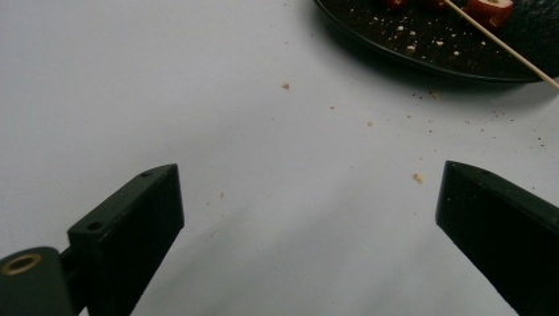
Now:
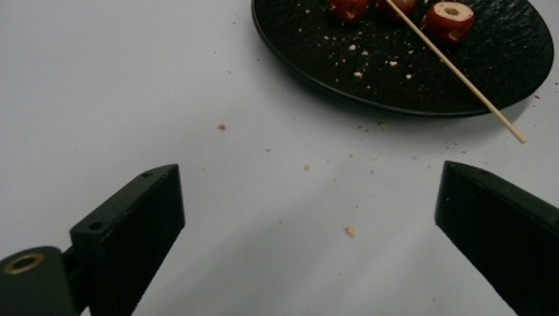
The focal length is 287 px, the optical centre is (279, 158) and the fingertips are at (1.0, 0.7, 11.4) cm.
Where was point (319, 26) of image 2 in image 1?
[368, 10]
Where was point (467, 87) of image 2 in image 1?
[514, 60]
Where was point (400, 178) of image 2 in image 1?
[457, 138]
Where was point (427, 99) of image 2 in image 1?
[479, 69]
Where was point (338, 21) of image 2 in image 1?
[384, 6]
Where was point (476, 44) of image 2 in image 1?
[512, 32]
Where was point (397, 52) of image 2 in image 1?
[441, 35]
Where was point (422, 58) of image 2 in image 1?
[464, 41]
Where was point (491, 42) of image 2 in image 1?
[525, 31]
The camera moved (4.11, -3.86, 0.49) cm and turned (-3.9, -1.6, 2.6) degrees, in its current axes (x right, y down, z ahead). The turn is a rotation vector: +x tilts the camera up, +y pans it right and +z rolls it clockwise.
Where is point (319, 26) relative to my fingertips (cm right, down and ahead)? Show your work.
Same point in image 1: (368, 10)
Lens distortion: small
With the camera's turn undone = (368, 10) rotated by (3.9, 1.6, -2.6) degrees = (373, -22)
Disparity in x = 373 - 319 = 54 px
Pixels from centre = 373 - 279 = 94 px
Depth = (focal length * move right - pixels from centre * move ahead) / disparity = (287 * 4.11 - 94 * 0.49) / 54 = (1179.57 - 46.06) / 54 = 1133.51 / 54 = 21.0 cm
Right of the camera = (x - centre x) * depth / focal length = (319 - 279) * 21.0 / 287 = 2.9 cm
Down from the camera = (y - centre y) * depth / focal length = (26 - 158) * 21.0 / 287 = -9.7 cm
Offset = (right, down, depth) - fingertips = (2.9, -9.7, 21.0) - (1.0, 0.7, 11.4) = (1.9, -10.4, 9.6) cm
Is that point where the fingertips would close? no
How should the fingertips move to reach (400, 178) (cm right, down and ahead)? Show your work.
Same point in image 1: (457, 138)
Lens distortion: small
With the camera's turn undone = (457, 138) rotated by (3.9, 1.6, -2.6) degrees = (468, 109)
Disparity in y = 109 - 178 = -69 px
Pixels from centre = 109 - 158 = -49 px
Depth = (focal length * move down - pixels from centre * move ahead) / disparity = (287 * (-3.86) - (-49) * 0.49) / (-69) = (-1107.82 - (-24.01)) / (-69) = -1083.81 / (-69) = 15.7 cm
Right of the camera = (x - centre x) * depth / focal length = (400 - 279) * 15.7 / 287 = 6.6 cm
Down from the camera = (y - centre y) * depth / focal length = (178 - 158) * 15.7 / 287 = 1.1 cm
Offset = (right, down, depth) - fingertips = (6.6, 1.1, 15.7) - (1.0, 0.7, 11.4) = (5.6, 0.4, 4.3) cm
Is that point where the fingertips would close? no
